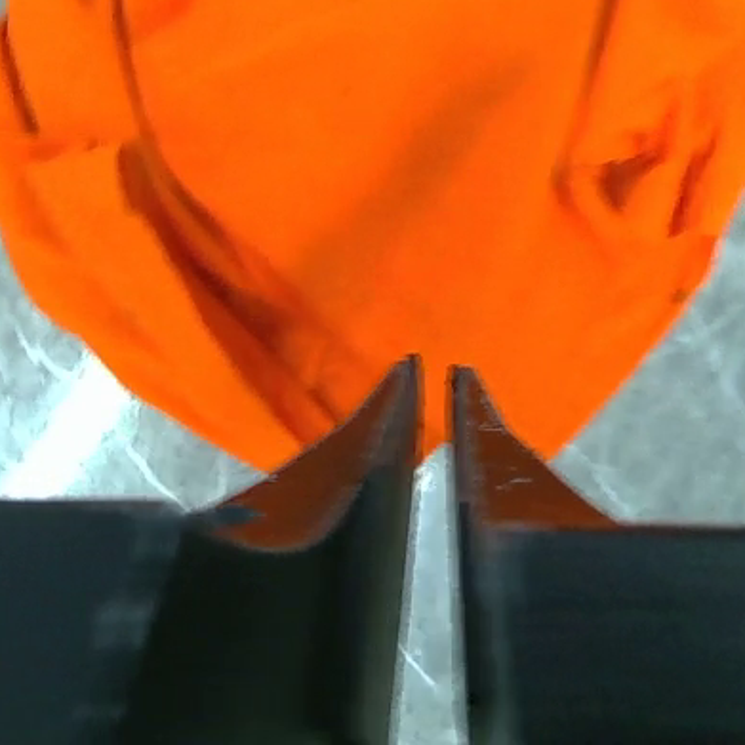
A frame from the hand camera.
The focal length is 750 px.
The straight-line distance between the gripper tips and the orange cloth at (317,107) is fourteen centimetres.
